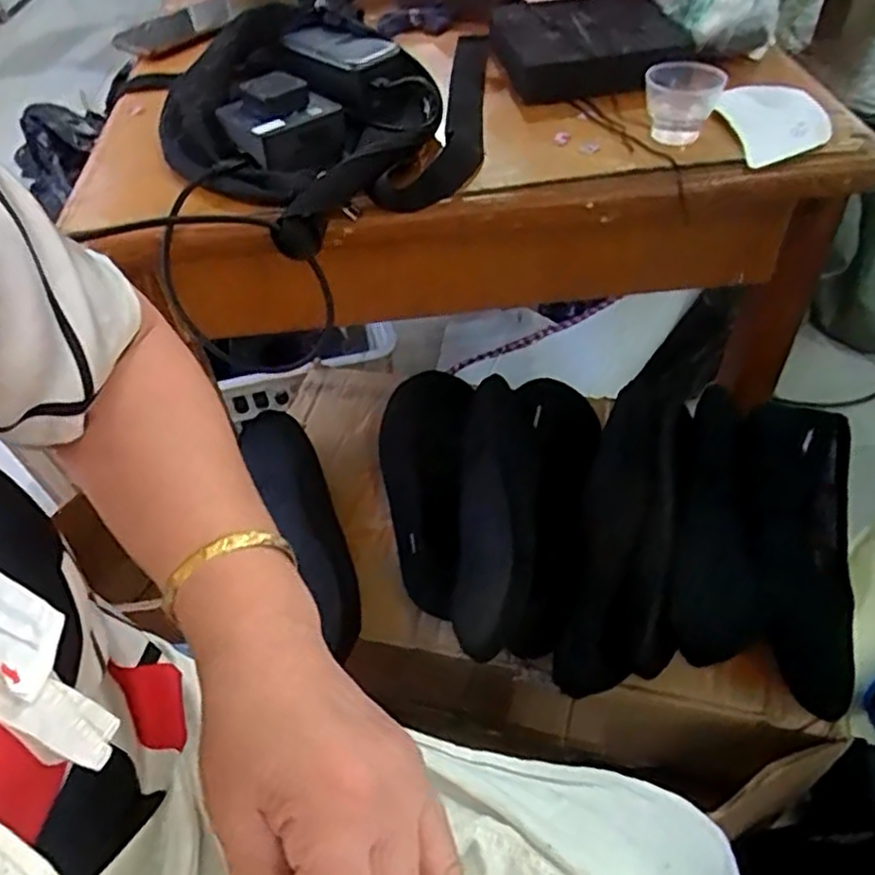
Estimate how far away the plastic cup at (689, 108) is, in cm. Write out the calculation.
Edges: (685, 61), (685, 147)
True size ≈ 6.4 cm
Size in the image = 147 - 61 = 86 px
Focal length ≈ 700 px
Distance = focal length · true size / size in the image = 700 · 6.4 / 86 = 52.1 cm
